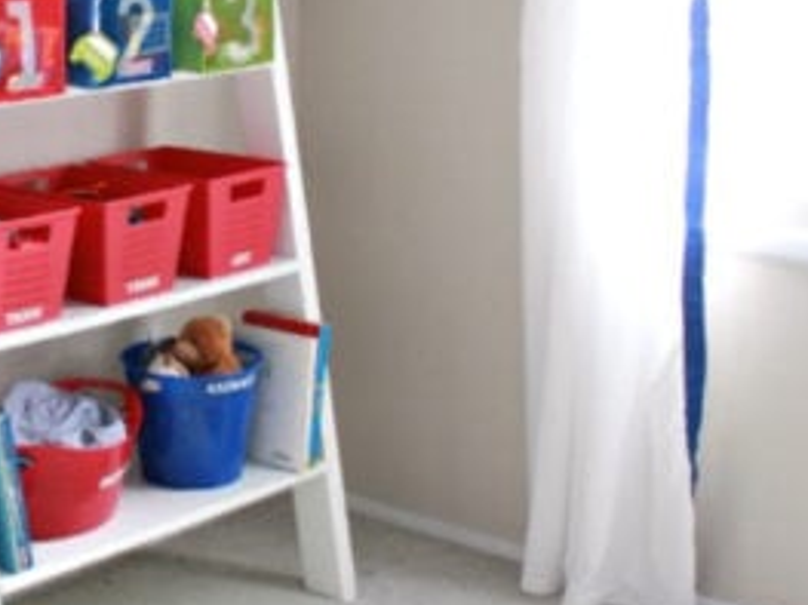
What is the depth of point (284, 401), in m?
3.47
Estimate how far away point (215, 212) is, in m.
3.40
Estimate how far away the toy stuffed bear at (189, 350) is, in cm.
343.2
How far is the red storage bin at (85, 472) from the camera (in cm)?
314.3
